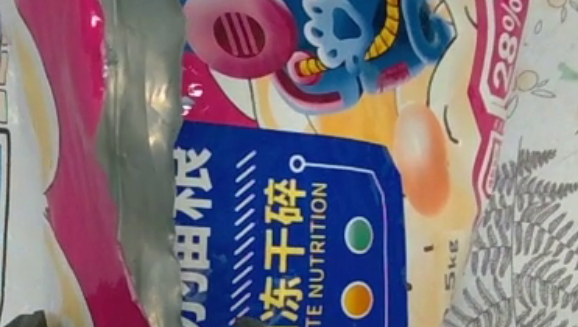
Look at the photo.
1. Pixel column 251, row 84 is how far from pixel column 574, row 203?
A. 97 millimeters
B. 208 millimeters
B.
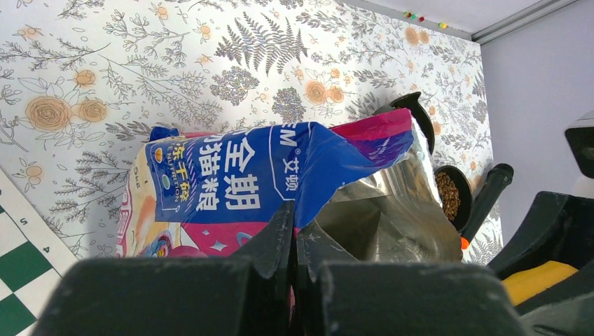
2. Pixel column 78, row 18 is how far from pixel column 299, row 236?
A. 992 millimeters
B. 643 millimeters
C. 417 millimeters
C.
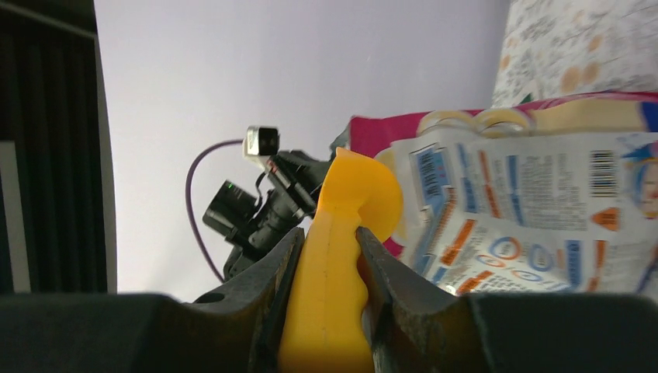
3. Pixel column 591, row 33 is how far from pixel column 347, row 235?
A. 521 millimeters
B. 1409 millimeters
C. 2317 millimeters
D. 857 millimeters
A.
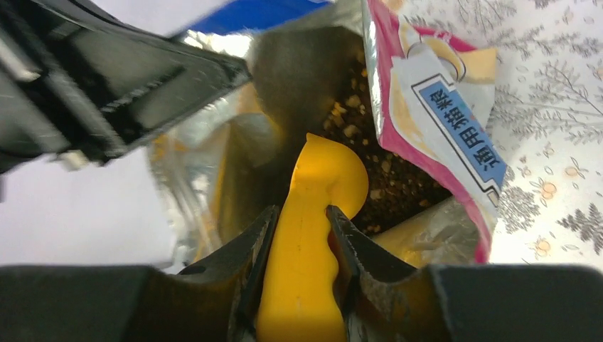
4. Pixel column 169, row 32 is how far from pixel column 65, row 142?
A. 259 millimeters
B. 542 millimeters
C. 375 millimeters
B.
